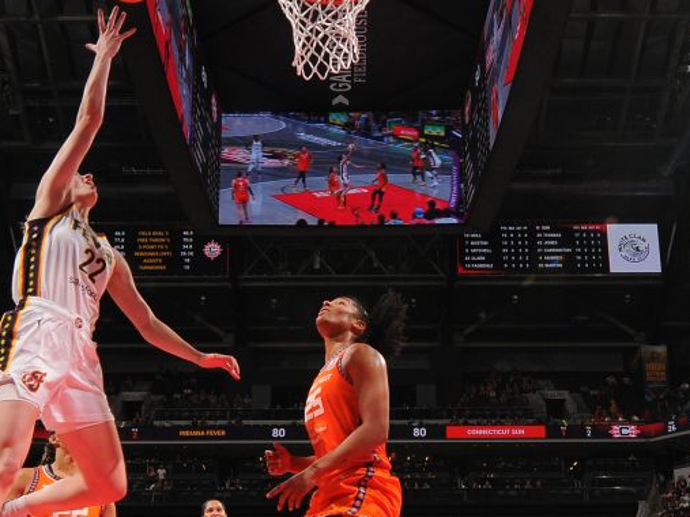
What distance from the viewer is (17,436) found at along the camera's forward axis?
4119 millimetres

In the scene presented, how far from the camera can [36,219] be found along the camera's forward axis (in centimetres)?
480

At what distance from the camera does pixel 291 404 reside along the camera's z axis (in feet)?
116

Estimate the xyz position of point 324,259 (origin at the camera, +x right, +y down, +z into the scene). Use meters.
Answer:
(-0.61, 0.03, 32.06)

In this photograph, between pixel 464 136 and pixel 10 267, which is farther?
pixel 10 267

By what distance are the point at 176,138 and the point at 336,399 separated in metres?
14.2

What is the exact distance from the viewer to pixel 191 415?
33444 millimetres

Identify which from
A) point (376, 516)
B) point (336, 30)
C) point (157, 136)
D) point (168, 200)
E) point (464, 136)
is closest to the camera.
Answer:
point (376, 516)

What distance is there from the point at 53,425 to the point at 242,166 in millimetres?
18990

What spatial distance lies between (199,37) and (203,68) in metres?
1.80

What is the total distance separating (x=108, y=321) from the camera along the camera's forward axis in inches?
1387

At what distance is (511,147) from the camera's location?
19.7 m

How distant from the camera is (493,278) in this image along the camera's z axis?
30.8 m

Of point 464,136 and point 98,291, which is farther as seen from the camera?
point 464,136

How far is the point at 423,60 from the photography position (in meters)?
24.0

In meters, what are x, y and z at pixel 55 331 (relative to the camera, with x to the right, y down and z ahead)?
(-1.20, 0.30, 4.41)

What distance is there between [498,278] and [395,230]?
8061mm

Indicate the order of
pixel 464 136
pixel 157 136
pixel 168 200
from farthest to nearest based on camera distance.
pixel 168 200, pixel 464 136, pixel 157 136

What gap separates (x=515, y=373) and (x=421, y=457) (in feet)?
14.4

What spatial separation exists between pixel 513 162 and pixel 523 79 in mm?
3641

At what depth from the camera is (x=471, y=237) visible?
99.6 feet

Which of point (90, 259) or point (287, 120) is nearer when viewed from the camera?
point (90, 259)

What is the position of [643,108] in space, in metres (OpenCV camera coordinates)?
(7.46, -3.75, 27.10)
